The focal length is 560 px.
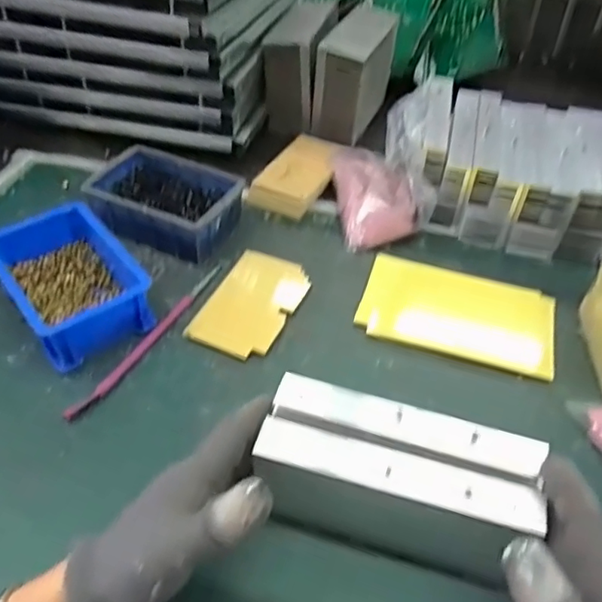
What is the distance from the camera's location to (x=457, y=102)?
67.8cm

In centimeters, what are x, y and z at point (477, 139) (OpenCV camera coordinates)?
(19.0, -17.5, 60.6)

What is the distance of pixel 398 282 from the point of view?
0.557 metres

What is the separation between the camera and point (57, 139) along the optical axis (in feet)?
2.521

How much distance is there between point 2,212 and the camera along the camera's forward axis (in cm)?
61.8

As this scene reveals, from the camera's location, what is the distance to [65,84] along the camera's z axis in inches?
28.40

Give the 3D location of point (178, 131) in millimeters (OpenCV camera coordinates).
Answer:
(-158, -218, 725)

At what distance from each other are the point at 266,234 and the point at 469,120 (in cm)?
26.5

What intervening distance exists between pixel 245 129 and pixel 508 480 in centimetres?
51.7

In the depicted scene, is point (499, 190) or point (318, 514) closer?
point (318, 514)

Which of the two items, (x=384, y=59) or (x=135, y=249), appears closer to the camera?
(x=135, y=249)

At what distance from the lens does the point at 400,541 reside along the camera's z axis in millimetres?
373

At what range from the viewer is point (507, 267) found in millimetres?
601

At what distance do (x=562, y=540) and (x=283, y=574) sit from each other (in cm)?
17.0

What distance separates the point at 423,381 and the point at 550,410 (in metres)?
0.103

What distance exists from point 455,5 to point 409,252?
697 millimetres

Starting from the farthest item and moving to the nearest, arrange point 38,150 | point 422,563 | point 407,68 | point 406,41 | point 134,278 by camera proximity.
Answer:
point 406,41 → point 407,68 → point 38,150 → point 134,278 → point 422,563

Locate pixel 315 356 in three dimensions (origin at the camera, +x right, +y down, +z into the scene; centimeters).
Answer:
(1.3, 4.8, 49.1)

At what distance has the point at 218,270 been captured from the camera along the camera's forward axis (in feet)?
1.842

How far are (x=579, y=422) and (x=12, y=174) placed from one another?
2.170 ft

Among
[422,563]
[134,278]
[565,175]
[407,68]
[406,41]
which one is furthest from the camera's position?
[406,41]

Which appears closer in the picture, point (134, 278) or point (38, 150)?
point (134, 278)

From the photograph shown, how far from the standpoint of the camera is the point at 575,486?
0.309 meters
